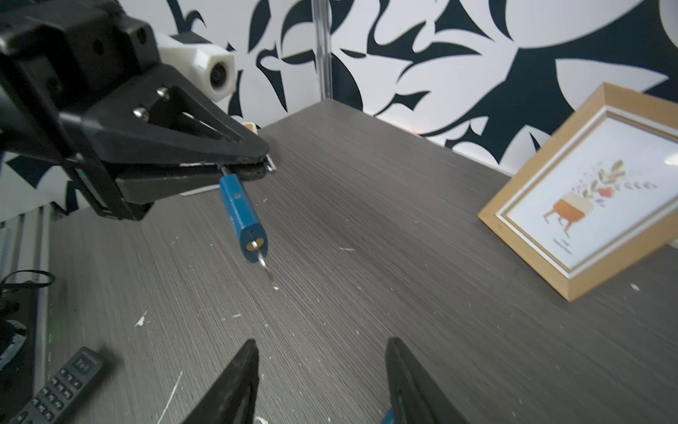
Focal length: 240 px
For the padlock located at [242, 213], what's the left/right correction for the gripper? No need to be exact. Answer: 38 millimeters to the left.
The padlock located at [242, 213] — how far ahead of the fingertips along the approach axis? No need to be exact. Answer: 43 millimeters.
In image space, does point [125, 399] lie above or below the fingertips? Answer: Below.
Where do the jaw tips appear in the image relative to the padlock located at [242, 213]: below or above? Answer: Below.
